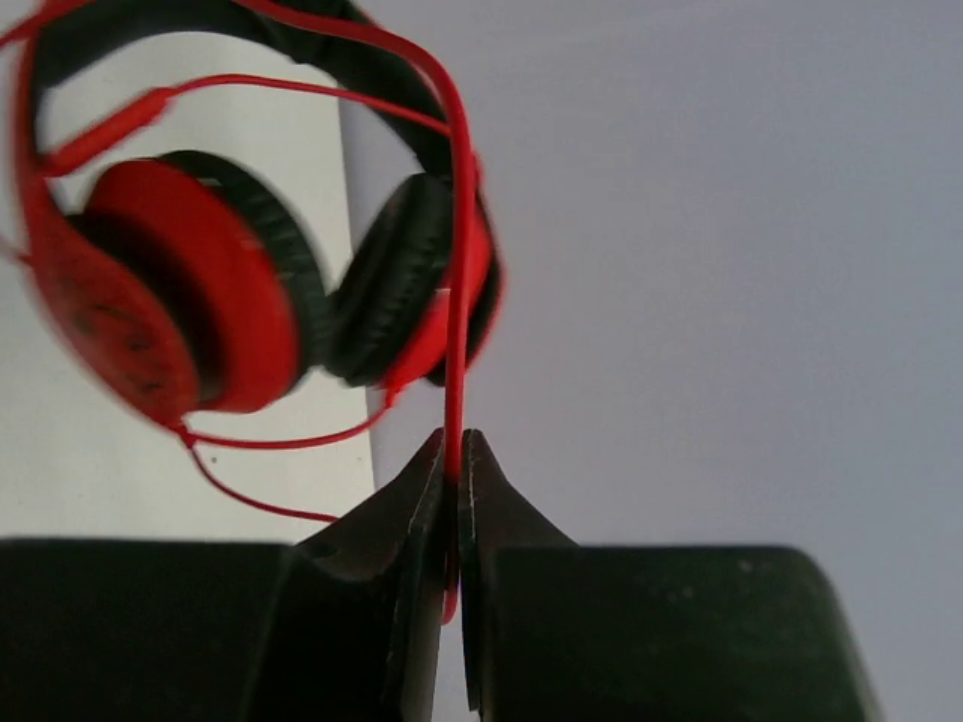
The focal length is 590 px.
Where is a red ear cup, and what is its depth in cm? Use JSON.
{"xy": [185, 229], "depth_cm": 17.4}
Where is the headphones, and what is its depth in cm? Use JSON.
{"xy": [182, 285], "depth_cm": 17.6}
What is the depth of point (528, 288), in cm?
60.4
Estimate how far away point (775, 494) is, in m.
0.535
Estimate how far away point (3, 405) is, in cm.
38.1
